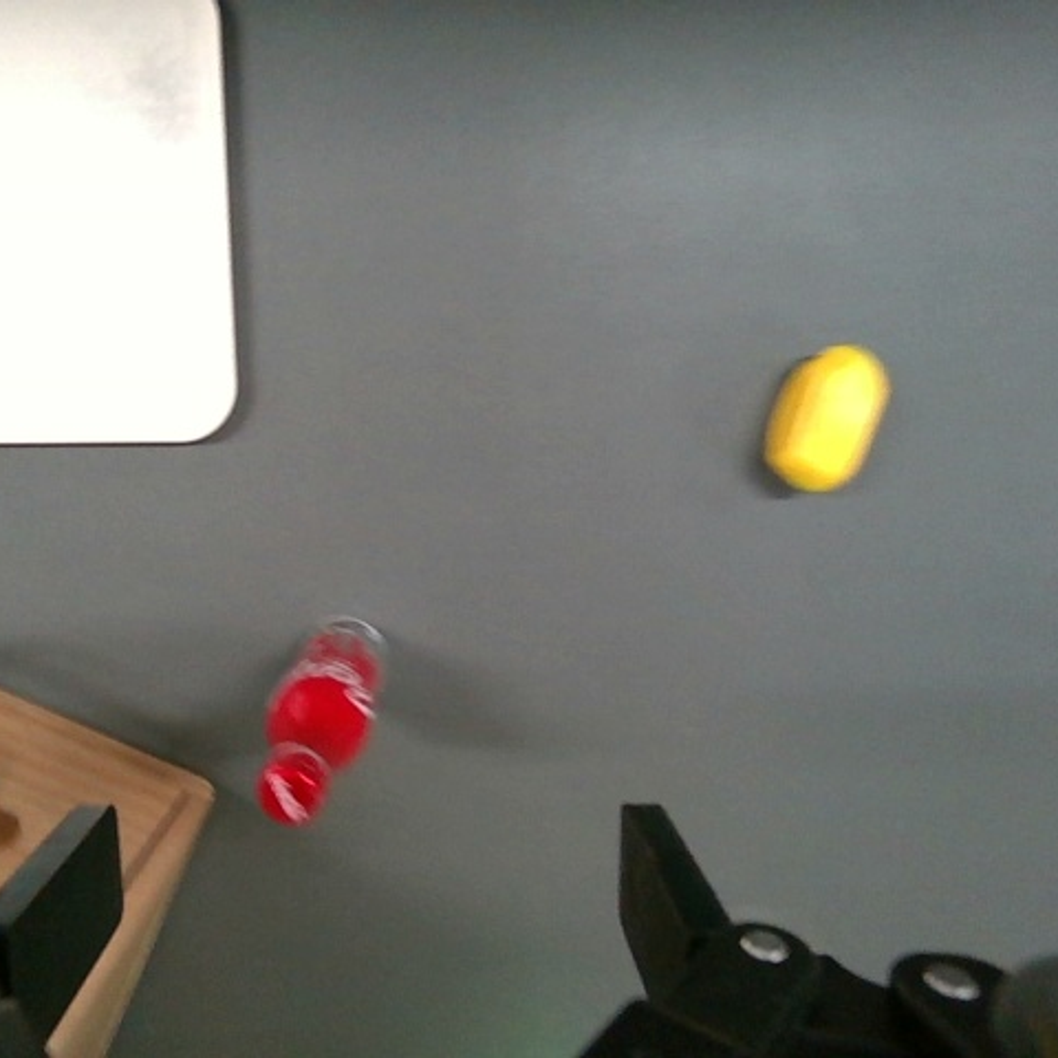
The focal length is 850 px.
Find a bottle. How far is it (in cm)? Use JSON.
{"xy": [322, 704], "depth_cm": 42.5}
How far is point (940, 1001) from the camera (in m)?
0.085
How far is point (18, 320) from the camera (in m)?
0.506
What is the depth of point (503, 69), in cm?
47.2
